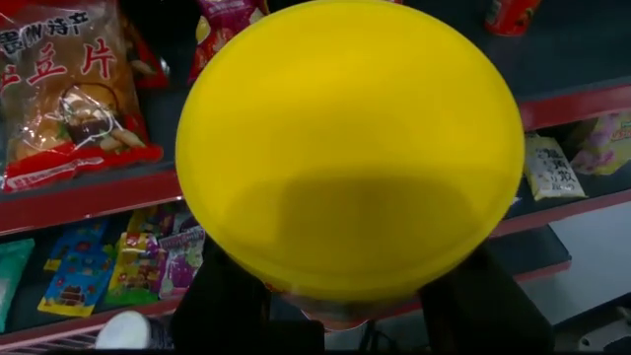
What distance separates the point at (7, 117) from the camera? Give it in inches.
About 14.2 in.
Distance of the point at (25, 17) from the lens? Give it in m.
It's roughly 0.369 m from the lens.
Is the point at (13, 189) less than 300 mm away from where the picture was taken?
nope
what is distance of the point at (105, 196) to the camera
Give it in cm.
36.0 cm or so.
